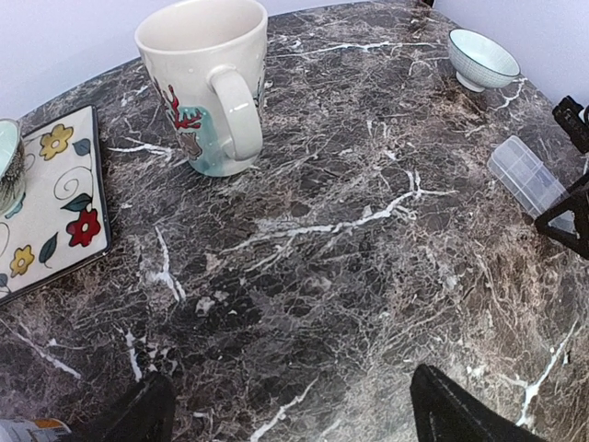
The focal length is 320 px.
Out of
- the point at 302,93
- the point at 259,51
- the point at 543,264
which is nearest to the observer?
the point at 259,51

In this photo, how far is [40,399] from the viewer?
17.9cm

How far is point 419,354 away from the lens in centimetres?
21.2

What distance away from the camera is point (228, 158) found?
258 millimetres

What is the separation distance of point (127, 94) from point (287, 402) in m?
0.380

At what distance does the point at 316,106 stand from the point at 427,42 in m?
0.275

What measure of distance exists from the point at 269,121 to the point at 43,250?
0.259m

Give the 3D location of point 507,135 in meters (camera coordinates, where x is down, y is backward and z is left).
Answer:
(-0.112, -0.330, -0.286)

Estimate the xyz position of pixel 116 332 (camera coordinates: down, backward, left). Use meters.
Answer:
(0.087, -0.213, 0.134)

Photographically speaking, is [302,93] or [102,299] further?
[302,93]

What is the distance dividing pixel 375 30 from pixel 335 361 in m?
0.473

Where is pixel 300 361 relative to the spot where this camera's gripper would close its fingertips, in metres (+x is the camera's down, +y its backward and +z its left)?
(0.045, -0.118, -0.007)

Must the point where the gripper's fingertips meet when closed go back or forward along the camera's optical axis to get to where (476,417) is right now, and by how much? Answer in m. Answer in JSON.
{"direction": "back", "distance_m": 0.035}

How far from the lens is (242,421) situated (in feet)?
0.619

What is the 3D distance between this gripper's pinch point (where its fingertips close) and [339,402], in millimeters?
132

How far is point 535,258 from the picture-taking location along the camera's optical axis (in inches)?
9.84

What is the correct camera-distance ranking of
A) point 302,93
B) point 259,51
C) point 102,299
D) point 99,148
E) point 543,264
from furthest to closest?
point 302,93 → point 99,148 → point 543,264 → point 102,299 → point 259,51

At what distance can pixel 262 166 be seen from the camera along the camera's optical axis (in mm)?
290

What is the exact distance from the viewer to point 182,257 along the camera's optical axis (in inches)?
9.66

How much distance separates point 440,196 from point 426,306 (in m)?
0.110

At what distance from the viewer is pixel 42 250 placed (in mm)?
232

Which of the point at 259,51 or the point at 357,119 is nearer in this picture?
the point at 259,51

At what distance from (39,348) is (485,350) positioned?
1.243 ft

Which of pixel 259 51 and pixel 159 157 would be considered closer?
pixel 259 51

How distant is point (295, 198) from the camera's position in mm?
274

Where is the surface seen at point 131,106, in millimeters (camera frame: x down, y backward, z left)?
(-139, -331, 187)

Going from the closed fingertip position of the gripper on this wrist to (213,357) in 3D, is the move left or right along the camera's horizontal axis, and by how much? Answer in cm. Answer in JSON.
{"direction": "left", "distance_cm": 5.6}
